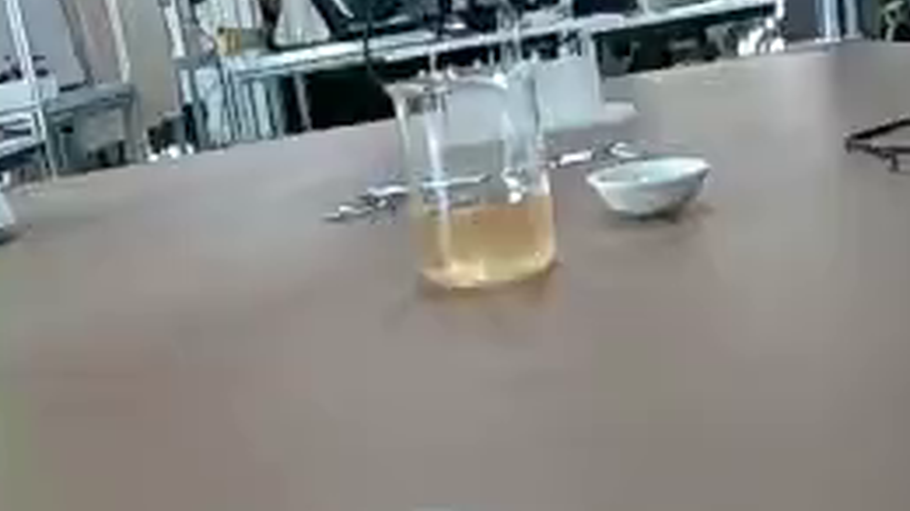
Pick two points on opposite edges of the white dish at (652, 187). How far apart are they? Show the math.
Real span ≈ 6.0 cm
Edges: (593, 187), (701, 187)
Span in pixels = 701 - 593 = 108 px
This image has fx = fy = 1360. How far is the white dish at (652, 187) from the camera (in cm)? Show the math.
Distance from the camera = focal length * real span / span in pixels = 1360 * 6.0 / 108 = 75.6 cm
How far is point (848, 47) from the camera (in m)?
1.630
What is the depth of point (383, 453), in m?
0.446
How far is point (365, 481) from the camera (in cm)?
42.2
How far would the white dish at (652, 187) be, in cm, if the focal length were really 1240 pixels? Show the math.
Distance from the camera = focal length * real span / span in pixels = 1240 * 6.0 / 108 = 68.9 cm
